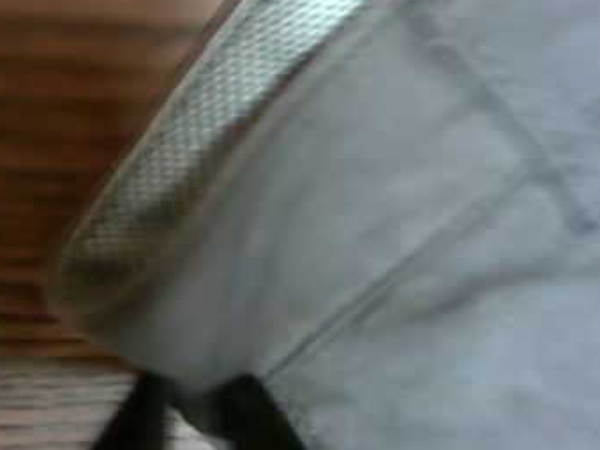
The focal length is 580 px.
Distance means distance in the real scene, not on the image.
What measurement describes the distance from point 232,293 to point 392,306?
0.031 m

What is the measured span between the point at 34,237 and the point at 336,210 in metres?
0.053

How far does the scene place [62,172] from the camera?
3.56 inches

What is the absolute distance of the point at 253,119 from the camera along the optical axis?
0.094 m

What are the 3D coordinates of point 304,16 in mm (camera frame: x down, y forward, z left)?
(-33, 91, -1)

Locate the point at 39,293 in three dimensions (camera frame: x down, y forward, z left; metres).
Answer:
(0.012, 0.095, 0.046)

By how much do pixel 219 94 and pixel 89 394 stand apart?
2.38 inches

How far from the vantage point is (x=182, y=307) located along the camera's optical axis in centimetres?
10.1

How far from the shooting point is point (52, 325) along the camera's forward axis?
0.320 ft

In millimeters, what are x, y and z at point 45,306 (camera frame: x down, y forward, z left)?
(14, 96, 45)

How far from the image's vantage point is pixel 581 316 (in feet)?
0.414

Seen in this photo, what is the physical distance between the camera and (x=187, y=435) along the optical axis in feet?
0.367

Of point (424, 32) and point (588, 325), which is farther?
point (588, 325)

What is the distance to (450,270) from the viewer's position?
0.374 ft

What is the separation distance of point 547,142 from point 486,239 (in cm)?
2.0

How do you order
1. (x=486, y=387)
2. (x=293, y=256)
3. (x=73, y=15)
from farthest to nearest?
1. (x=486, y=387)
2. (x=293, y=256)
3. (x=73, y=15)

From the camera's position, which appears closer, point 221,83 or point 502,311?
point 221,83

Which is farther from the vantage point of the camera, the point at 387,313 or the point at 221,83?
the point at 387,313

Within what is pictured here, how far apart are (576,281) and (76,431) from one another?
101mm

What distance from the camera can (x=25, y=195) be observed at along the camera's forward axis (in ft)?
0.296

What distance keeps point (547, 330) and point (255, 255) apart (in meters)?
0.063

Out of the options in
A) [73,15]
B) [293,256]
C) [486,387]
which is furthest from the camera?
[486,387]

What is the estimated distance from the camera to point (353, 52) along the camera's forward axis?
9.5 cm
